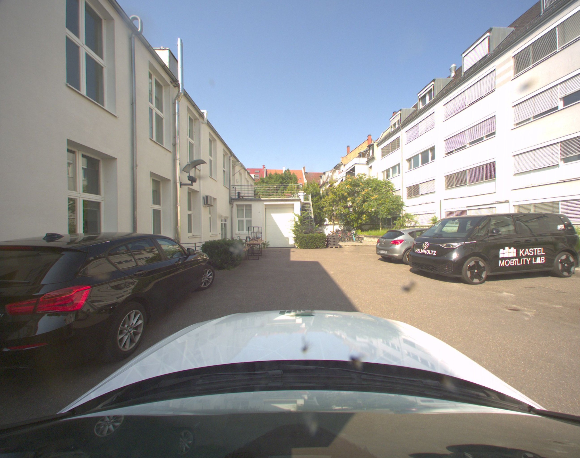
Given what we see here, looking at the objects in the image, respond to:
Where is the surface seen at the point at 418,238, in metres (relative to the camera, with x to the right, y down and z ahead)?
(4.10, 0.33, 7.13)

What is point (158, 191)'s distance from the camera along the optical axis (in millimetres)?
9101

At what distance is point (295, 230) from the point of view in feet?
57.4

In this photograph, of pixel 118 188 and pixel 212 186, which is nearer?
pixel 118 188

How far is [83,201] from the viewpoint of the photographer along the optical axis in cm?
562

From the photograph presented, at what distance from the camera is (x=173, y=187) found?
922 centimetres

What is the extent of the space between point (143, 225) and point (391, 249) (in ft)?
30.3

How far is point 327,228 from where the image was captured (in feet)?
96.2

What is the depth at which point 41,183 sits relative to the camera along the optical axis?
14.2 feet

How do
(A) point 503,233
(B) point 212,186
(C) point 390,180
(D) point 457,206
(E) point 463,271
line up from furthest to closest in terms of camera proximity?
(C) point 390,180 → (D) point 457,206 → (B) point 212,186 → (A) point 503,233 → (E) point 463,271

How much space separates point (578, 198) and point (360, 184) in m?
15.4

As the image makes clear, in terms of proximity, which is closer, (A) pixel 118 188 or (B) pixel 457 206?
(A) pixel 118 188

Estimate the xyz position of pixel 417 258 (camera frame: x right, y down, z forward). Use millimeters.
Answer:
(3812, 943, 6712)

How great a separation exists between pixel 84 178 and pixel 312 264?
7.48 meters

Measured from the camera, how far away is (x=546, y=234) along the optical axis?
6.17 m

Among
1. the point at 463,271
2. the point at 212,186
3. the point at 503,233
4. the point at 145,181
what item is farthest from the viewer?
the point at 212,186

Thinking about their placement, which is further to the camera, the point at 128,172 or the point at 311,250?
the point at 311,250

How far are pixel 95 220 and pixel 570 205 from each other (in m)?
20.8

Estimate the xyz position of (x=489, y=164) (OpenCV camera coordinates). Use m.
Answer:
(13.56, -4.35, 15.04)

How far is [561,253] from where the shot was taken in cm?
623

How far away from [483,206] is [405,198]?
8966mm

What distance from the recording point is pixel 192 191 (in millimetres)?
11819

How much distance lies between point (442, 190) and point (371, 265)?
15269mm
